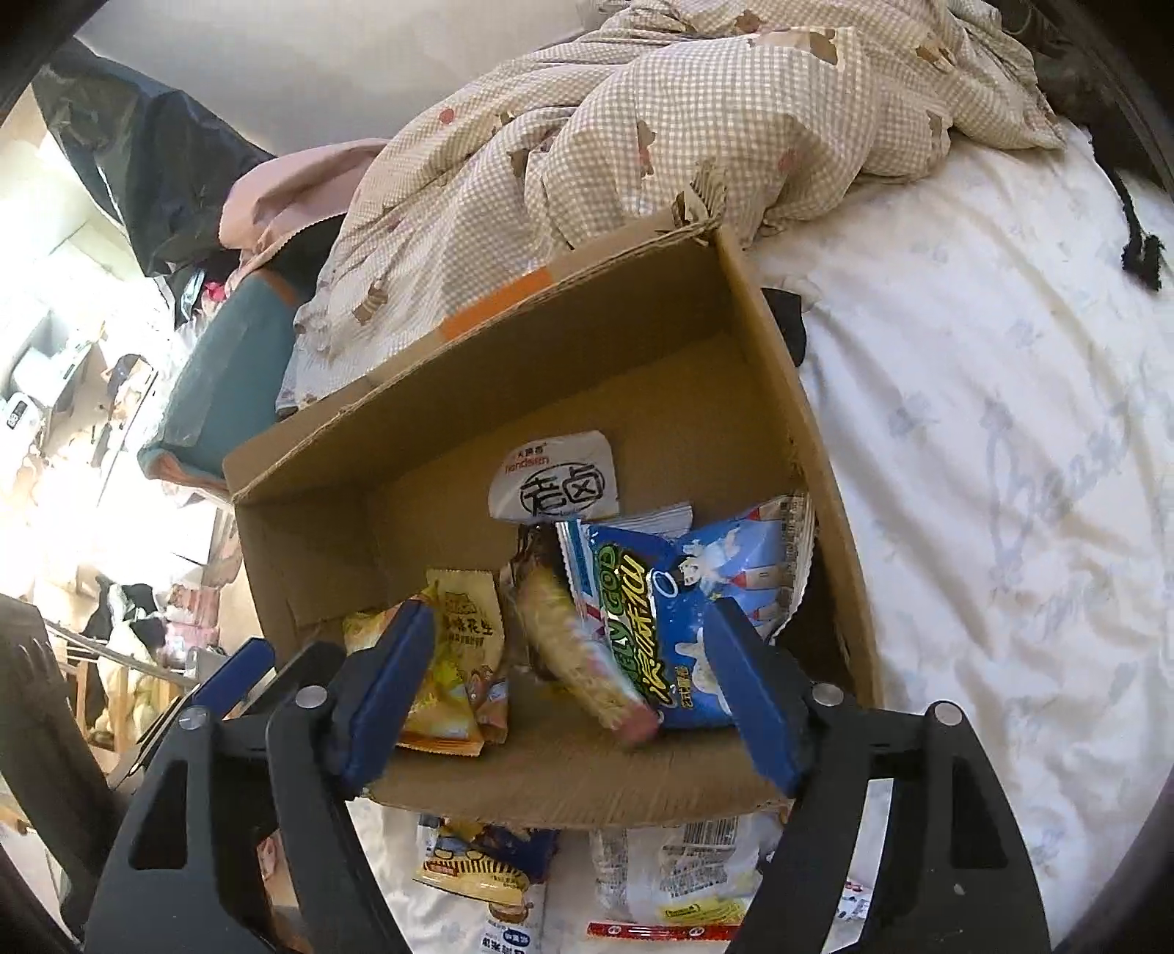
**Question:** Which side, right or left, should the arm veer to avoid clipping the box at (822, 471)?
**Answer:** Left

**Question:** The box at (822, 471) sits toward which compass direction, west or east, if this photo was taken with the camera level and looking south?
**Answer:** West

